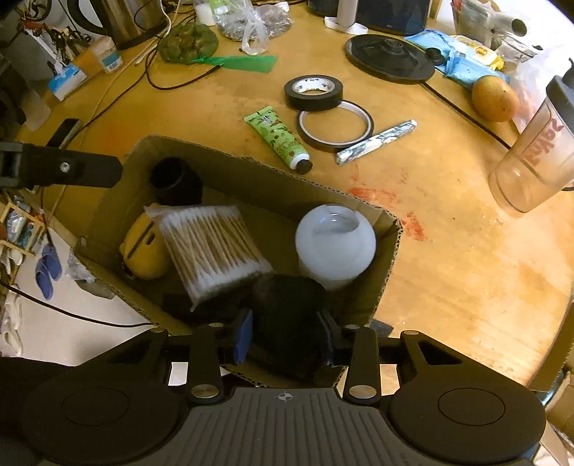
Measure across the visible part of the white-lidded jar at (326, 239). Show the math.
Physical size ~ 5.5 cm
Endpoints: (299, 221), (367, 267)
Size in pixels = sqrt((367 - 299)**2 + (267 - 221)**2) = 82 px
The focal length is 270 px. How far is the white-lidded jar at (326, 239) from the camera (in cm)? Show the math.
Depth = focal length * physical size / size in pixels = 270 * 5.5 / 82 = 18.1 cm
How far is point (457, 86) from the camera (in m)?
0.316
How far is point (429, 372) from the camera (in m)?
0.061
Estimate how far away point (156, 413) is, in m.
0.044
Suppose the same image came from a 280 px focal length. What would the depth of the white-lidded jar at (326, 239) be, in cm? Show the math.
Depth = focal length * physical size / size in pixels = 280 * 5.5 / 82 = 18.8 cm
